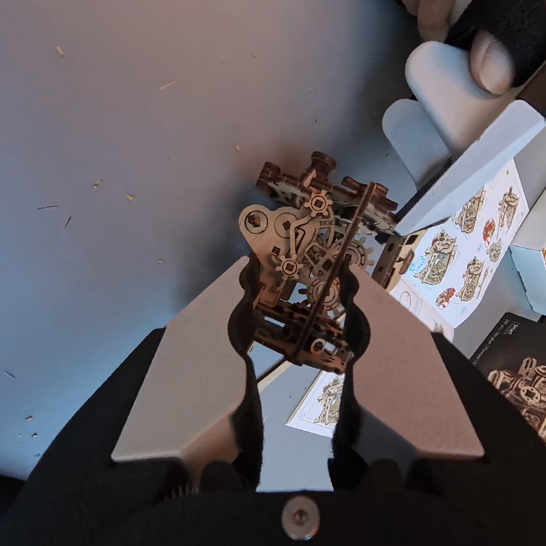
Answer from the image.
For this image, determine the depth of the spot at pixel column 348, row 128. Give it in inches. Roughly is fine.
8 inches
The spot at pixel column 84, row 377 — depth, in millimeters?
168 millimeters
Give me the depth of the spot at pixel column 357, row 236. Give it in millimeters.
217 millimeters
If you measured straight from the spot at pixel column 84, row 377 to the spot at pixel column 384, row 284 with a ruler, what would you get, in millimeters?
155 millimeters
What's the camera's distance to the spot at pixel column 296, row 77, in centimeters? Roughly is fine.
17 centimeters
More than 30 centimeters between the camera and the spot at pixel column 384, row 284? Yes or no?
No
